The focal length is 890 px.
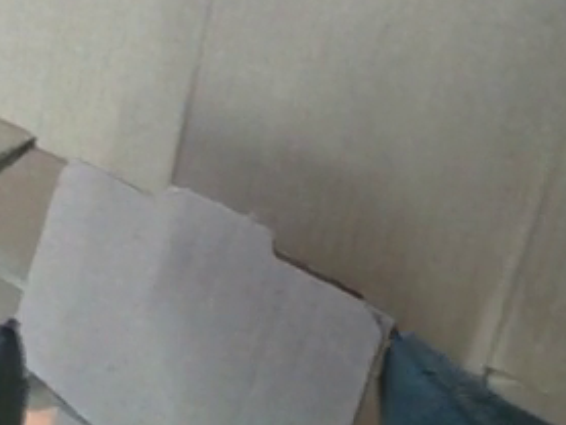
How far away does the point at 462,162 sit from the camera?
0.165 metres

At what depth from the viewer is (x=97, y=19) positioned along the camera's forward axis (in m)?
0.219

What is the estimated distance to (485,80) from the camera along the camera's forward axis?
16.5 centimetres

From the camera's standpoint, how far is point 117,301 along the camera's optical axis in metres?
0.178

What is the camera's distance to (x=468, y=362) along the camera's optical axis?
6.45 inches

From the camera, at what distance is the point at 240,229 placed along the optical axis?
0.540ft

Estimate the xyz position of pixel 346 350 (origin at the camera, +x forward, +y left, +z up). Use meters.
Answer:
(0.151, -0.010, -0.023)

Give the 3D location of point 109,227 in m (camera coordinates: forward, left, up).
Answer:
(0.181, 0.036, -0.003)

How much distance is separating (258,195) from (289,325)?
0.148 ft

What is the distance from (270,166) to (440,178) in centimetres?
4.1

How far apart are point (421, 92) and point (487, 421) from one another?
0.084 metres

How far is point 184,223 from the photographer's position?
17.1 cm

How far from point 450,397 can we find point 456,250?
5.5cm

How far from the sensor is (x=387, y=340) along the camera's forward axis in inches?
5.82

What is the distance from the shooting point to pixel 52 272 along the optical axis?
18.9 cm

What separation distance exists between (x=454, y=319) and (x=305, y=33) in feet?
0.224

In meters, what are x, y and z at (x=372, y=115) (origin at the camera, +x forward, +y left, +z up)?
(0.178, -0.017, 0.019)
